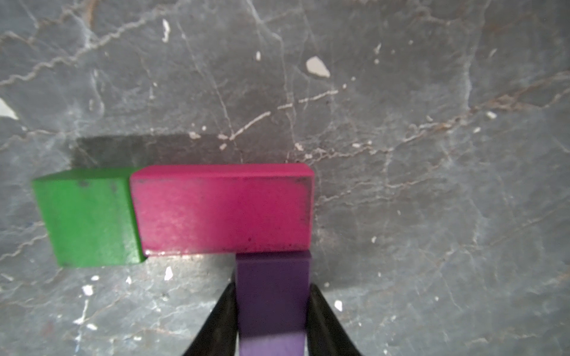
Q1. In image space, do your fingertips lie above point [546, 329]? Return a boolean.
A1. true

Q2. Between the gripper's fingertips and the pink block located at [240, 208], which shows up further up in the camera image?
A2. the pink block located at [240, 208]

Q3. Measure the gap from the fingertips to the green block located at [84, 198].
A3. 82 mm

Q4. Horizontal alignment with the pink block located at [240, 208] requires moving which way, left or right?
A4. left

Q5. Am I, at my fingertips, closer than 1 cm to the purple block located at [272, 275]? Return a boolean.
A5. false

